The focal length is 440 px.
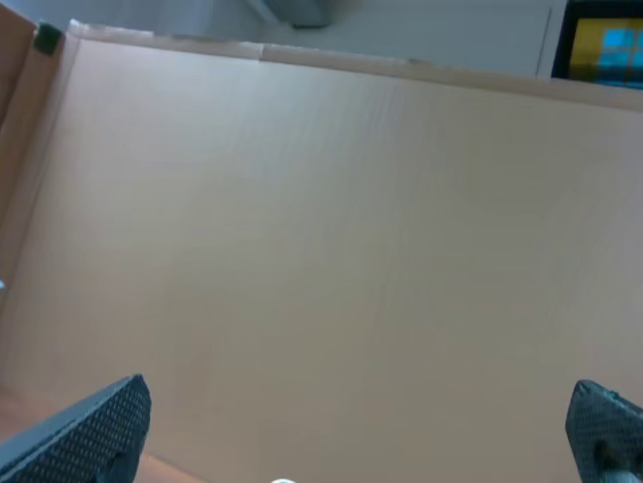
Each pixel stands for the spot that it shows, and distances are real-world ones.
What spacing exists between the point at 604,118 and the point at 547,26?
82.27 inches

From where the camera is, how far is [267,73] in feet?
2.734

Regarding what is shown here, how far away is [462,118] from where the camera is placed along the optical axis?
0.688 m

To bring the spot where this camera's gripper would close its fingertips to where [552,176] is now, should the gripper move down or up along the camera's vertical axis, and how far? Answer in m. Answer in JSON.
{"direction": "up", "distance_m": 0.133}

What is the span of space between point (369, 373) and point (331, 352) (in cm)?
7.0

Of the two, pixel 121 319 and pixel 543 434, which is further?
pixel 121 319

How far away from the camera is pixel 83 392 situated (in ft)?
2.880

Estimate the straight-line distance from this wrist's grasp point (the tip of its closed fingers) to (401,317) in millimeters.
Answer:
596

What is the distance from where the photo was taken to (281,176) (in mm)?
786

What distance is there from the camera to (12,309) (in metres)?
0.971

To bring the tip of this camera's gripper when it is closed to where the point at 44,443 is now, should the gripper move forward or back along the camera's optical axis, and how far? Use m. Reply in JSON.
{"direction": "back", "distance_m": 0.026}

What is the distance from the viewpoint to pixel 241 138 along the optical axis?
82.8 cm

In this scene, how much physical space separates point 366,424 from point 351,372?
0.081 m

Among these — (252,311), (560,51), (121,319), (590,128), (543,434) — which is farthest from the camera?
(560,51)

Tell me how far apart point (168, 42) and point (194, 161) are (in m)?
0.284

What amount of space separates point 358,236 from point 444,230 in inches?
5.51

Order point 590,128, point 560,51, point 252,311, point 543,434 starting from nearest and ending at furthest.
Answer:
1. point 543,434
2. point 590,128
3. point 252,311
4. point 560,51

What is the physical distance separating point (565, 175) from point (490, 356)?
0.293 meters

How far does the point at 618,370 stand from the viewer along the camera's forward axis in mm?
556

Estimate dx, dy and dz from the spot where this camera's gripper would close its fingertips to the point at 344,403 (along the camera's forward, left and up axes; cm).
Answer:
(59.0, -3.0, -22.0)

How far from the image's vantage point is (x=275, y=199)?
2.571ft

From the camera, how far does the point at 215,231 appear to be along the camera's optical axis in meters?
0.818

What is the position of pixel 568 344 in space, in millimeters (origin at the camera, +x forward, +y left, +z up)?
(583, -349, -145)

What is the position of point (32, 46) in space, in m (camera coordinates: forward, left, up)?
(0.968, 0.608, 0.413)

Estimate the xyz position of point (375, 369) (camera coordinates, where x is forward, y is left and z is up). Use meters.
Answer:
(0.675, -0.086, -0.200)

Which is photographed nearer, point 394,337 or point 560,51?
point 394,337

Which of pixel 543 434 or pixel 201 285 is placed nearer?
pixel 543 434
